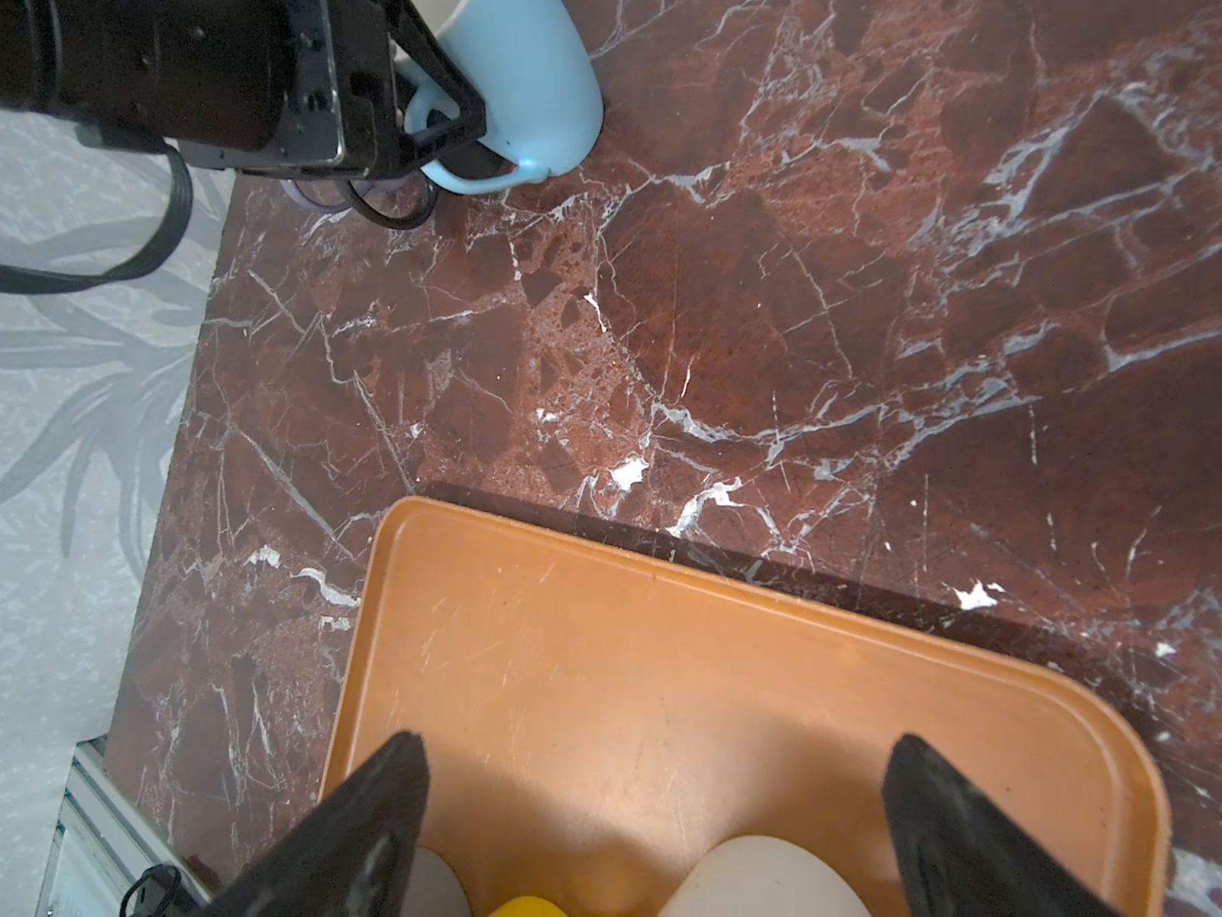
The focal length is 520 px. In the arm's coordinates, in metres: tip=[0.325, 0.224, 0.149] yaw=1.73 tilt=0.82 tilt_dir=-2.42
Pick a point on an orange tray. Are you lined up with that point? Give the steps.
Orange tray: pixel (644, 708)
Where the gripper would land if it went straight down: (808, 656)
Offset right in the image: about -0.077 m
Offset up in the image: about -0.027 m
Image right, in the arm's axes = (cos(yaw), sin(yaw)) = (cos(1.73), sin(1.73)) = (-0.159, 0.987)
Image up, in the arm's axes = (-sin(yaw), cos(yaw)) = (-0.987, -0.159)
Move = offset right * image right + offset up * image up = -0.077 * (-0.159, 0.987) + (-0.027) * (-0.987, -0.159) = (0.039, -0.072) m
Target = tip + move = (0.325, 0.224) + (0.039, -0.072) = (0.364, 0.152) m
Length of the move = sqrt(0.039^2 + (-0.072)^2) = 0.082 m
Lined up (within 0.02 m)? 0.082 >= 0.02, so no
